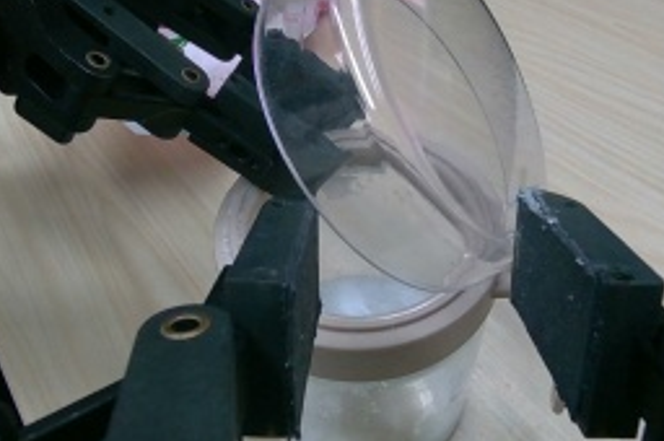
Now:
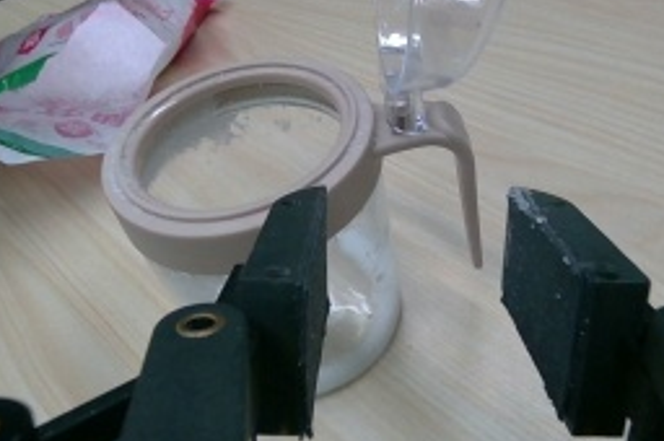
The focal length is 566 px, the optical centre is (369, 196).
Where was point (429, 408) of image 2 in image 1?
out of view
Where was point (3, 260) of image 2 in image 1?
[109, 222]
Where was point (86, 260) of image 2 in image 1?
[191, 238]
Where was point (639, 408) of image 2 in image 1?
on the gripper
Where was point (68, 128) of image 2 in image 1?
hidden
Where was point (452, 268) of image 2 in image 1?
hidden
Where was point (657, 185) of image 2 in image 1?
out of view
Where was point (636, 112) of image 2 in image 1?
out of view
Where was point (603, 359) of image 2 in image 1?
on the gripper
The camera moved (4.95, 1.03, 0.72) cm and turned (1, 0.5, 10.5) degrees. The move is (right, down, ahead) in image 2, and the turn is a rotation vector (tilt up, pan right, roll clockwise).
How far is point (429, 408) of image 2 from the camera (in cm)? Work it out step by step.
Same point in image 1: out of view, so can't triangulate
Depth ≈ 19.3 cm
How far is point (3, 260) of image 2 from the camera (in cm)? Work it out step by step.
Same point in image 1: (109, 222)
Lens distortion: small
With the camera's turn undone = (109, 222) rotated by (-1, -0.5, -10.5) degrees = (113, 280)
Disparity in x = 113 - 3 = 110 px
Pixels from centre = 113 - 369 = -256 px
Depth = (focal length · move right - pixels from centre · move ahead) / disparity = (566 · 4.95 - (-256) · 0.72) / 110 = (2801.7 - (-184.32)) / 110 = 2986.02 / 110 = 27.1 cm
